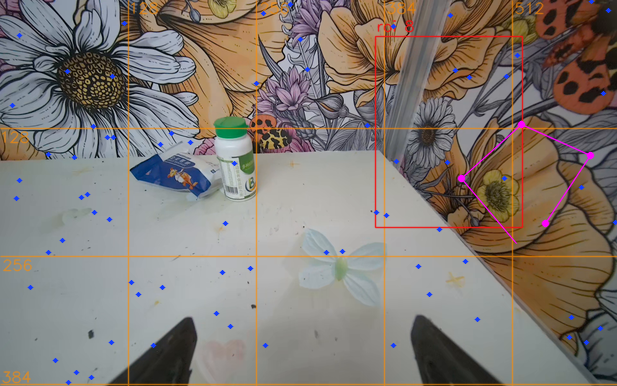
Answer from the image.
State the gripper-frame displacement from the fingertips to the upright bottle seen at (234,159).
9.4 centimeters to the left, 0.5 centimeters up and 21.9 centimeters forward
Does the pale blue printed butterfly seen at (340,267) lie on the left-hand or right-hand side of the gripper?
right
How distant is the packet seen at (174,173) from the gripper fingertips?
31.1 centimeters
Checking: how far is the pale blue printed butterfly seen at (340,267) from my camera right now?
24.4 centimeters
